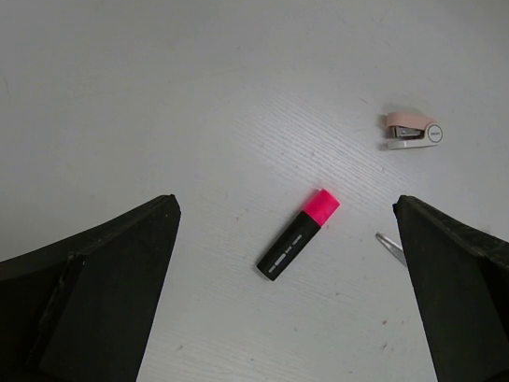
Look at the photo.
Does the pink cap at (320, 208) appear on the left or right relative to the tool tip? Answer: Right.
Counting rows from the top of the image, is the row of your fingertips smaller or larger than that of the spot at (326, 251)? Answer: Smaller.
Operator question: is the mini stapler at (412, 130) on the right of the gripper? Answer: Yep.
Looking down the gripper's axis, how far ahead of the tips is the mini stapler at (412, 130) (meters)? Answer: 0.207 meters.
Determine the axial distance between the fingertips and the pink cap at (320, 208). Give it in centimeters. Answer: 11.9 centimeters.
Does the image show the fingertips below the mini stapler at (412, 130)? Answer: Yep.
